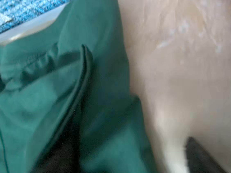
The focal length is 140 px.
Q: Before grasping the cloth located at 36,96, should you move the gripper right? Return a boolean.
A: false
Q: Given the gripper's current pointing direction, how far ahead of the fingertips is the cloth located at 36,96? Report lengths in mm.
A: Close to 29 mm.
